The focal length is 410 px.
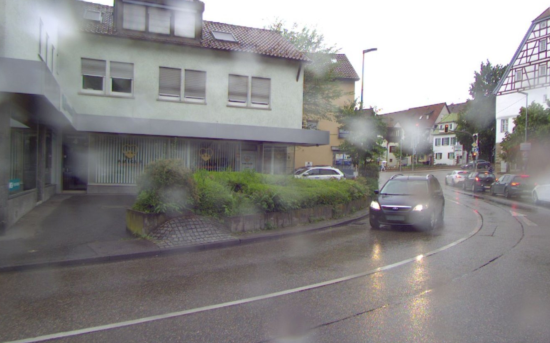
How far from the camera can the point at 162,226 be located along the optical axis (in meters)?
9.08

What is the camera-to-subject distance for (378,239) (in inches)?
474

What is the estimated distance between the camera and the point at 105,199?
47.0ft

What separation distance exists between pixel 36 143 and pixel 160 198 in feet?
22.9

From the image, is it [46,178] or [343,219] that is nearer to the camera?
[343,219]

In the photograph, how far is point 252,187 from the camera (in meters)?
12.1

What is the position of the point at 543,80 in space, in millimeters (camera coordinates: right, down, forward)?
(31625, -10379, 49264)

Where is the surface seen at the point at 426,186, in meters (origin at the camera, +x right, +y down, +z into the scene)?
(4.29, 0.41, 11.70)

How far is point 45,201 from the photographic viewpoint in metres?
13.2

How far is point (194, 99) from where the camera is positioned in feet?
62.3

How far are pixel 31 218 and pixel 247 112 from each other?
11.7 m

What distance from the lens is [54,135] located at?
1674 cm

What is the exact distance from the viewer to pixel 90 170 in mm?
17498

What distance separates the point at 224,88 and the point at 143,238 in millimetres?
12009

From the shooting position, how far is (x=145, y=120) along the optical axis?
1744 centimetres

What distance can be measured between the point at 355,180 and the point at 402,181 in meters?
4.90

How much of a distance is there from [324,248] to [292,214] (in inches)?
92.6

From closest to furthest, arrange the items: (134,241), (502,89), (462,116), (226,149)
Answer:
(134,241), (226,149), (502,89), (462,116)

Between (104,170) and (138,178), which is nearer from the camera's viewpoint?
(138,178)

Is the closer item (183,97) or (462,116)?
(183,97)

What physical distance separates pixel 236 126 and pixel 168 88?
11.6ft

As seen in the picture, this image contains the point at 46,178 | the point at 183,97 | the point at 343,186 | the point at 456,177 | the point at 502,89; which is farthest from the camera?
the point at 502,89

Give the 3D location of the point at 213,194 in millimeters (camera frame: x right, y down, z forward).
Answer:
(-1563, 550, 10317)
